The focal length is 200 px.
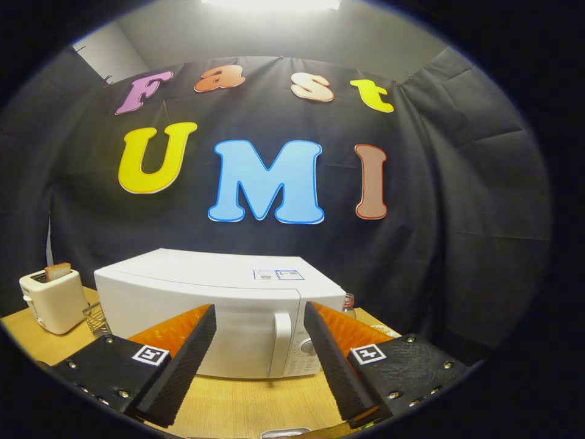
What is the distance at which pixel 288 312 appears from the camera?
0.253 metres

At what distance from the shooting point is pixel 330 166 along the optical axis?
615 millimetres

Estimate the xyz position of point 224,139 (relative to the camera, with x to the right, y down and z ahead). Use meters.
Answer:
(-0.213, -0.305, 0.583)

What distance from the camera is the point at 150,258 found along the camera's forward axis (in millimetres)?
362

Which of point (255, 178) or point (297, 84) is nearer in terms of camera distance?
point (255, 178)

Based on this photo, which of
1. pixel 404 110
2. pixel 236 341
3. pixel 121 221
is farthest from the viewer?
pixel 404 110

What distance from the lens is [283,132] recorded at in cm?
61.2

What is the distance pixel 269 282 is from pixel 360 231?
1.417ft

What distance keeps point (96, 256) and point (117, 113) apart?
2.500ft

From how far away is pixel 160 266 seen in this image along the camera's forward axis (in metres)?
0.313

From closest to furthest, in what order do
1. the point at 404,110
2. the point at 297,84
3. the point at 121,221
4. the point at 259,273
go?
the point at 259,273, the point at 121,221, the point at 297,84, the point at 404,110

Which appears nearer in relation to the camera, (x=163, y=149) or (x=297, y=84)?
(x=163, y=149)

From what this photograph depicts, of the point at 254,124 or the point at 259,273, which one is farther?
the point at 254,124

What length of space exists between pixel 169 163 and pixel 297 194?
43.1 cm

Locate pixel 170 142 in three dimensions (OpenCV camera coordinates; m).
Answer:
(-0.407, -0.316, 0.547)

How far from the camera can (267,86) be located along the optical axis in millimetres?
642

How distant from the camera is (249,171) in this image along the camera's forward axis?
578 millimetres

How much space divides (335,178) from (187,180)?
466mm

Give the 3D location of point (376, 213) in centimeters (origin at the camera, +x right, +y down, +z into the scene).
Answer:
(29.3, -2.7, 64.8)

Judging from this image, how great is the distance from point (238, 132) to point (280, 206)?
0.325 m

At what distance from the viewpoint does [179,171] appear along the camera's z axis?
0.545 meters

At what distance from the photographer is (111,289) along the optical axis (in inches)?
7.59

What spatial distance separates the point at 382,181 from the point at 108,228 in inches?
40.07
